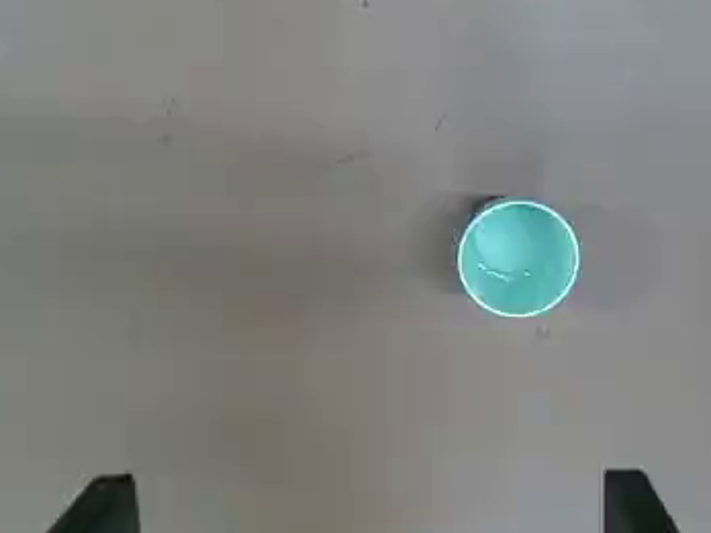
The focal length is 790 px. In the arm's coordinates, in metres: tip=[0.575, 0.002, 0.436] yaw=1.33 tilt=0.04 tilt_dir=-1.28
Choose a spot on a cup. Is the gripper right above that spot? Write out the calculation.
Cup: pixel (517, 258)
Where the gripper would land: (431, 193)
Gap right in the picture ≈ 0.062 m
Gap up in the picture ≈ -0.043 m
Picture right, in the arm's axes = (cos(yaw), sin(yaw)) = (cos(1.33), sin(1.33)) = (0.238, 0.971)
Picture up, in the arm's axes = (-sin(yaw), cos(yaw)) = (-0.971, 0.238)
Move = gap right * picture right + gap up * picture up = 0.062 * (0.238, 0.971) + (-0.043) * (-0.971, 0.238) = (0.057, 0.050) m
Goal = tip + move = (0.575, 0.002) + (0.057, 0.050) = (0.632, 0.052) m
Length of the move = sqrt(0.057^2 + 0.050^2) = 0.076 m
Lined up (within 0.02 m)? 0.076 >= 0.02, so no
